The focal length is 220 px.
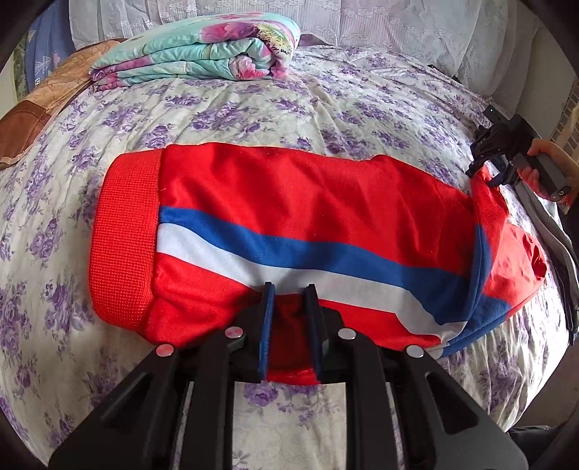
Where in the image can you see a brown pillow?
(32, 112)

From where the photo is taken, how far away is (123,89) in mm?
258

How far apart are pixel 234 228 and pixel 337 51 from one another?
2.386 feet

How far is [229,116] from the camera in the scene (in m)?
0.22

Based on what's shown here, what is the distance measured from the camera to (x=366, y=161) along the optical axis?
7.73 inches

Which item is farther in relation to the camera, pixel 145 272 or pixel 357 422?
pixel 145 272

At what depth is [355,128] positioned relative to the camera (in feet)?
0.91

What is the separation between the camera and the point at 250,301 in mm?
108

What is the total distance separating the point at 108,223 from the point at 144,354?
70mm

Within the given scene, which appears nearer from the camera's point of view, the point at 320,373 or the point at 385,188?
the point at 320,373

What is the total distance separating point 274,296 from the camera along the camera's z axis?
0.365ft

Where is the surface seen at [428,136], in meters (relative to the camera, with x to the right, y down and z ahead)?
(0.273, -0.197, 0.336)

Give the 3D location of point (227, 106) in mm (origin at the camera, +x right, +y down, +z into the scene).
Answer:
(-75, -163, 234)

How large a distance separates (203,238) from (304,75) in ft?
1.51

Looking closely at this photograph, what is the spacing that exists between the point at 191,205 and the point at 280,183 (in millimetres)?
51

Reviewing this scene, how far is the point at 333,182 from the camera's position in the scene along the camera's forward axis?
14.5 cm

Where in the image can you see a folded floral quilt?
(203,50)

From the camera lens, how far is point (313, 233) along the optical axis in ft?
0.44

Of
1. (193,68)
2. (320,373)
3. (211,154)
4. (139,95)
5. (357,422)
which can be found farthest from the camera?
(193,68)
